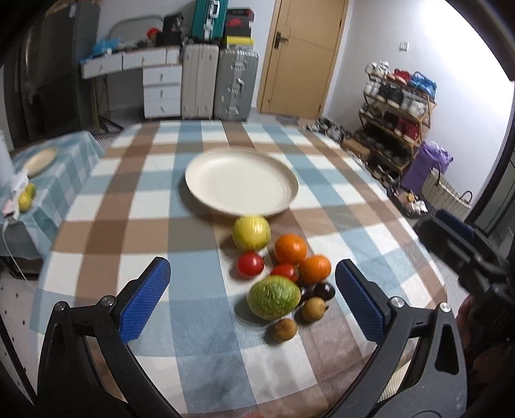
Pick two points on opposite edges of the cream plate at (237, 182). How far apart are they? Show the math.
Real size ~ 19.4 cm
Edge pixels: (188, 165), (293, 199)
Apparent size = sqrt((293 - 188)**2 + (199 - 165)**2) = 110 px
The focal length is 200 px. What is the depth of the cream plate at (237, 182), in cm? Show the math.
Distance = focal length * real size / apparent size = 200 * 19.4 / 110 = 35.3 cm
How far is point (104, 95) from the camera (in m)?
1.469
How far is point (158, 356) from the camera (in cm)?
13.3
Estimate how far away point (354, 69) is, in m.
1.768
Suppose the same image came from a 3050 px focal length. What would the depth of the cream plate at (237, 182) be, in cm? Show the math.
Distance = focal length * real size / apparent size = 3050 * 19.4 / 110 = 537.9 cm
